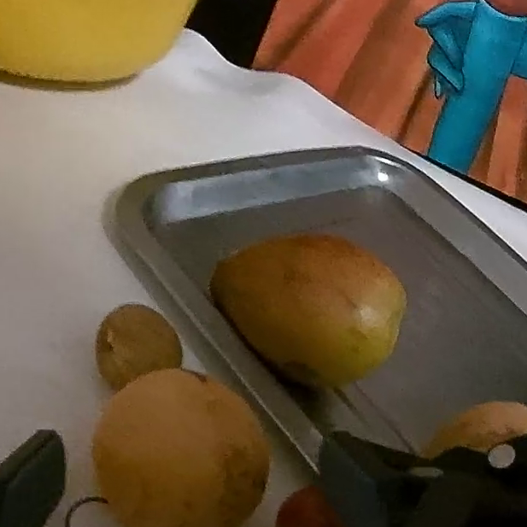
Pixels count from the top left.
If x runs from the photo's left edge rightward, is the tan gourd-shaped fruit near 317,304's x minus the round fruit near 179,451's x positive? yes
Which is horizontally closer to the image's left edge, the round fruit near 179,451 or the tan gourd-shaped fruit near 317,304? the round fruit
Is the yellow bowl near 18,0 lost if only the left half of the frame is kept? no
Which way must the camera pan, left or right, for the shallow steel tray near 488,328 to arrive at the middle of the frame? right
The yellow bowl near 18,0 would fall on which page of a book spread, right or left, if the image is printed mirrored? right
